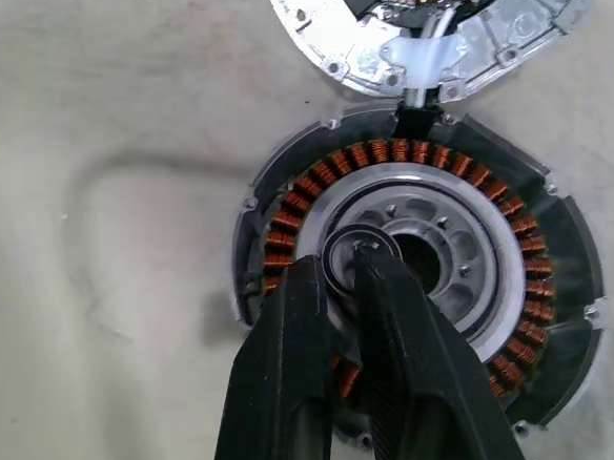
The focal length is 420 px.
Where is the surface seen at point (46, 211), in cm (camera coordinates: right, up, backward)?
(-7.4, 0.5, -11.5)

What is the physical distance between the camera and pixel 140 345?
10.5 cm

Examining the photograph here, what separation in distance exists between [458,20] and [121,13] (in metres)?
0.111

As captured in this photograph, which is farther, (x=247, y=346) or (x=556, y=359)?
(x=556, y=359)

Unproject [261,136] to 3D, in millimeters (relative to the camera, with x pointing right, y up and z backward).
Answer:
(-14, 29, -126)

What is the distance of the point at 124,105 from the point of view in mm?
128

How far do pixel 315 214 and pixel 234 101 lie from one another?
0.164 feet

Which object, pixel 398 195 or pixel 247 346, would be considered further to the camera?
pixel 398 195

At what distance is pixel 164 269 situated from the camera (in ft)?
0.364

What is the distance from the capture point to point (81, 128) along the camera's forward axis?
0.409ft

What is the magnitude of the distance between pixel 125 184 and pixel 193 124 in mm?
27

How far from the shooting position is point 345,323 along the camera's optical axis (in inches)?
4.00

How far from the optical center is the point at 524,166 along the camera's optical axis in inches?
4.33

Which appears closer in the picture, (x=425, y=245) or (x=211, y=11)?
(x=425, y=245)

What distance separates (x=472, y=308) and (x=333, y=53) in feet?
0.239

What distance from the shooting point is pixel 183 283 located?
4.33 inches

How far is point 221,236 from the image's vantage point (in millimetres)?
115

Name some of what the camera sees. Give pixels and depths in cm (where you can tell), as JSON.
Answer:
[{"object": "motor housing", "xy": [285, 203], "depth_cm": 10.8}, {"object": "small dark ring", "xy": [360, 251]}]
